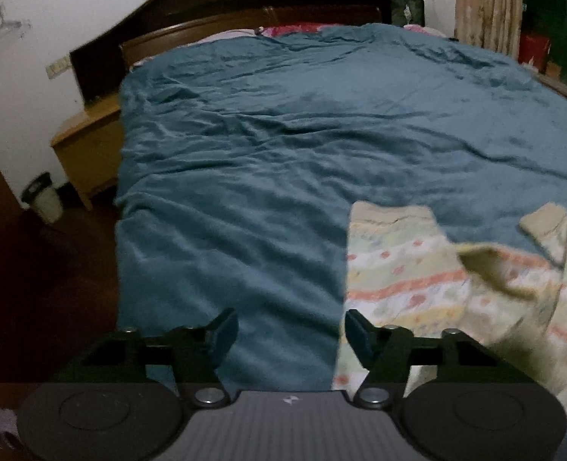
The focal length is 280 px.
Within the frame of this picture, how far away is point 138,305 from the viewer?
25.8cm

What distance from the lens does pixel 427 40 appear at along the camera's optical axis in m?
1.099

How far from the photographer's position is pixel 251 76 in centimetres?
89.1

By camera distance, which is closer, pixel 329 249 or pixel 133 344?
pixel 133 344

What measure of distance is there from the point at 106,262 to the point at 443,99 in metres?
1.377

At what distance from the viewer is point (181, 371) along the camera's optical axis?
2.73 inches

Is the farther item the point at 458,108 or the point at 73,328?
the point at 73,328

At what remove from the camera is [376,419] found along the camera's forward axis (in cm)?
4.8

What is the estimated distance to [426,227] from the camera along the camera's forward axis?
27.2 cm

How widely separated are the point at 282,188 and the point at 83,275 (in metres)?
1.147

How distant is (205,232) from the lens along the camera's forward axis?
1.084ft

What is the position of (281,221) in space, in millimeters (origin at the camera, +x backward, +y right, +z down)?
(-343, -3, -11)

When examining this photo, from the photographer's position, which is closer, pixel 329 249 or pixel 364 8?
pixel 329 249

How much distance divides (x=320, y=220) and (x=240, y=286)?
126mm

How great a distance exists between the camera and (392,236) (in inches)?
10.99

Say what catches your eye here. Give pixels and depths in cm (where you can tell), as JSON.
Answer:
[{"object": "small bin", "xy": [43, 201]}, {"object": "wooden nightstand", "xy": [86, 150], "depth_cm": 115.3}]

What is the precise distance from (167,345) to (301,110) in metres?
0.579

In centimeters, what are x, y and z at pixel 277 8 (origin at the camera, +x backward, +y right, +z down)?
(-135.9, -4.9, -138.7)
